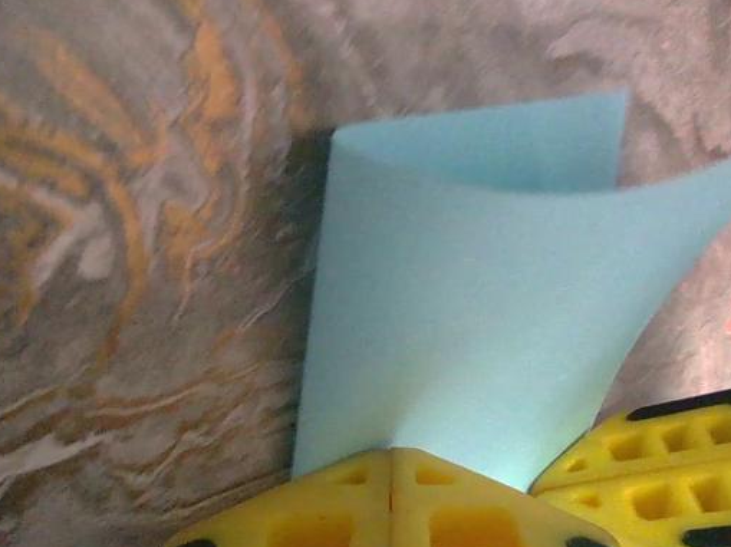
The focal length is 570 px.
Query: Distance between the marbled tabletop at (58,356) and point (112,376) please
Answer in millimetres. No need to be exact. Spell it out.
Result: Seven millimetres.
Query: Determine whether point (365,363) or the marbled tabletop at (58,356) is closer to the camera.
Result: The marbled tabletop at (58,356).
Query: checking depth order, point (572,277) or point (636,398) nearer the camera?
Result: Point (572,277).
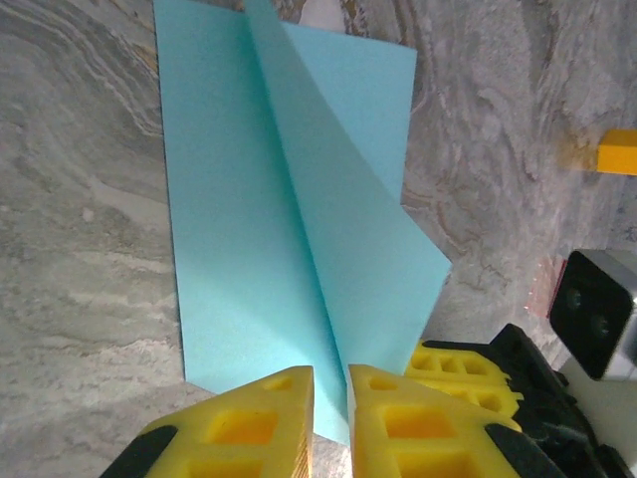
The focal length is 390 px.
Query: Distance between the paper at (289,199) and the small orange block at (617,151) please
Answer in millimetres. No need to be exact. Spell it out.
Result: Three hundred ninety-six millimetres.
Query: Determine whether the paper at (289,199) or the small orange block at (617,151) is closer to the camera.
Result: The paper.
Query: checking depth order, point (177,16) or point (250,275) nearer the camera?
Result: Point (177,16).
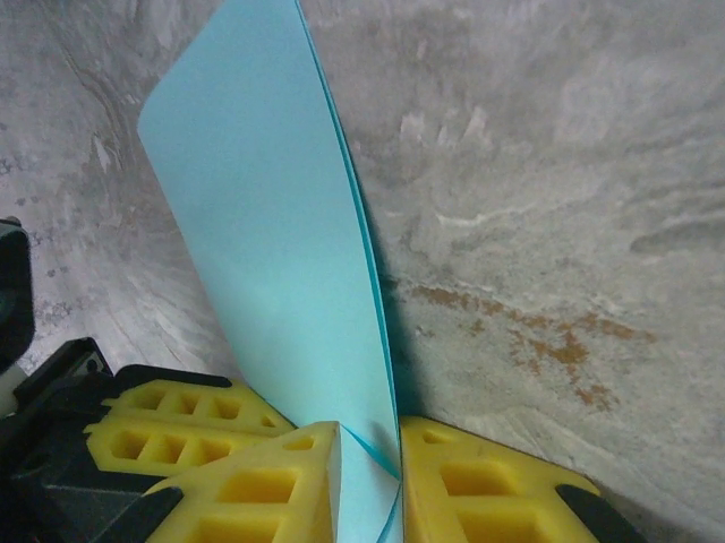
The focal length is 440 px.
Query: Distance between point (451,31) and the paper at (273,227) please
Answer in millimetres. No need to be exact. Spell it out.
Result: Sixty-six millimetres.
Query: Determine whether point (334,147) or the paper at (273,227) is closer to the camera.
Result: Point (334,147).
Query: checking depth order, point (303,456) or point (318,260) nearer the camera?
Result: Point (303,456).
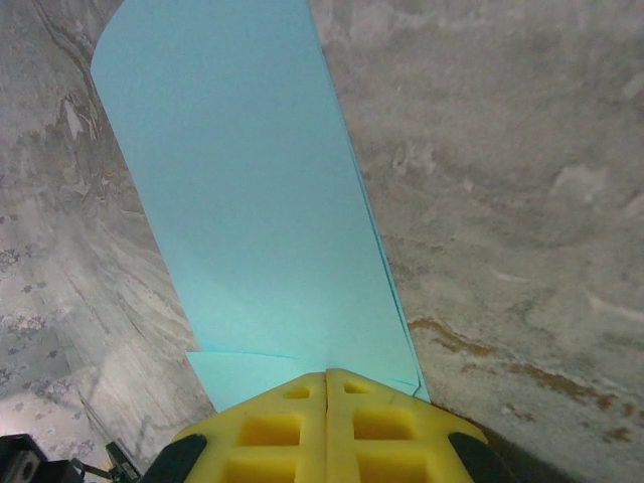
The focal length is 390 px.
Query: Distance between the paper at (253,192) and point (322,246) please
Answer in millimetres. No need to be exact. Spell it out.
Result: Twenty-four millimetres.
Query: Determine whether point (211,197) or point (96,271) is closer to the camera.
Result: Point (211,197).
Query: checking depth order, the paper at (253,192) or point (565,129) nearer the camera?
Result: Point (565,129).
